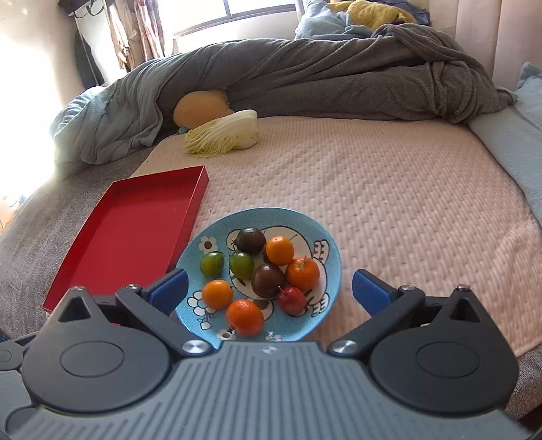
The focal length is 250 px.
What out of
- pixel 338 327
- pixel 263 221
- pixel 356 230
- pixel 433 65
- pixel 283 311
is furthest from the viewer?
pixel 433 65

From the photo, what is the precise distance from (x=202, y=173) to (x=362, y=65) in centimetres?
49.6

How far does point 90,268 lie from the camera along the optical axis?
0.36 meters

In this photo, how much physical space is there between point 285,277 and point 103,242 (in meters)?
0.36

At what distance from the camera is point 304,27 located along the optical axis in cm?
80.7

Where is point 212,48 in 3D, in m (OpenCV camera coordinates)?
(-0.172, -0.492, 0.633)

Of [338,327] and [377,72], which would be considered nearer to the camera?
[338,327]

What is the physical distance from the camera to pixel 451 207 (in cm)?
31.9

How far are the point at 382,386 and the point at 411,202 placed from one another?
1.202 feet

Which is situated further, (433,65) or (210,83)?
(210,83)

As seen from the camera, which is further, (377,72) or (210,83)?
(210,83)

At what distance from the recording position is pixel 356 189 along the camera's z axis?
394 mm

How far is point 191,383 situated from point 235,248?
1.001ft

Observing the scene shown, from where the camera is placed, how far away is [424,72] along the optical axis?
1.574ft

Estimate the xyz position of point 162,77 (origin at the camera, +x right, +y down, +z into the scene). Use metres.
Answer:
(-0.321, -0.406, 0.635)

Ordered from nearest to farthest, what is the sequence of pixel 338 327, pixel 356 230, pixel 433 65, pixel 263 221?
pixel 338 327
pixel 356 230
pixel 263 221
pixel 433 65

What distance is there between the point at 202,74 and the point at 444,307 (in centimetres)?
79.5

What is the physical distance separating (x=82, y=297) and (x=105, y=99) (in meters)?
0.89

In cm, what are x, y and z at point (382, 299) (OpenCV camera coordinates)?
(4.9, 3.7, 9.7)

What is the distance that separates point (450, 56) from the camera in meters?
0.44

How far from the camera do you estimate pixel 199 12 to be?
186.3cm

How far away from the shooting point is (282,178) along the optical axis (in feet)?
1.48

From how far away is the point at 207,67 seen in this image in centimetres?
65.3
